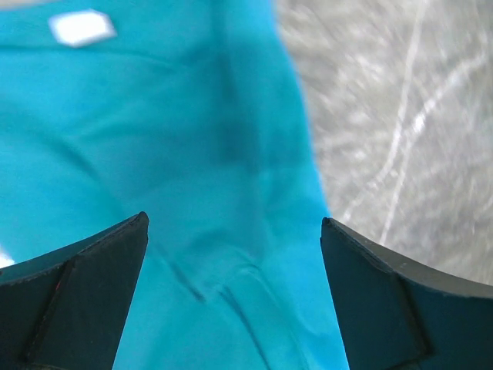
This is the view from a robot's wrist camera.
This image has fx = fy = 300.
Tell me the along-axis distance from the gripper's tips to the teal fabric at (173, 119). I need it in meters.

0.083 meters

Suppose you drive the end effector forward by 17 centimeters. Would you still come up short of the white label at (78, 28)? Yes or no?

no

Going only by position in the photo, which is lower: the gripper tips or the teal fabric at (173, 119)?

the gripper tips

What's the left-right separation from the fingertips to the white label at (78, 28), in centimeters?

9.0 centimeters left

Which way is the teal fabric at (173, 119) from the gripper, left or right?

left

